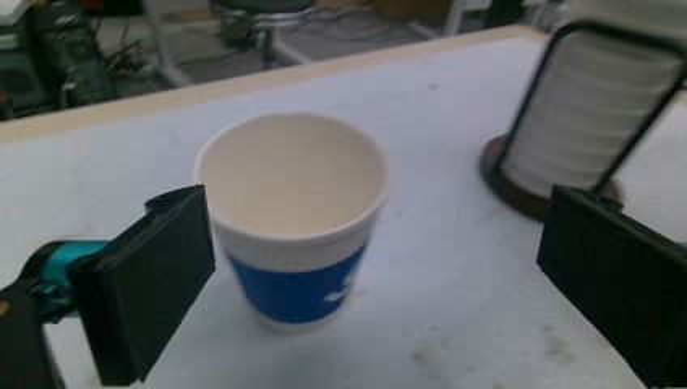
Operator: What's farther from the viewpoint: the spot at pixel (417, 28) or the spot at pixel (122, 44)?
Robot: the spot at pixel (417, 28)
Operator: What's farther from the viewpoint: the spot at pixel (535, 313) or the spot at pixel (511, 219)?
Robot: the spot at pixel (511, 219)
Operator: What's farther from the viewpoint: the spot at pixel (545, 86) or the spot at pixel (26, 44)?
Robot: the spot at pixel (26, 44)
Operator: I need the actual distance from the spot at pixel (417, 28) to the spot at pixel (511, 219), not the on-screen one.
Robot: 2374 mm
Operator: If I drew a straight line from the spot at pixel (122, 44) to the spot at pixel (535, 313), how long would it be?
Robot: 2247 mm
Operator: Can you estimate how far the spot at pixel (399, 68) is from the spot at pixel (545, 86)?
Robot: 230 mm
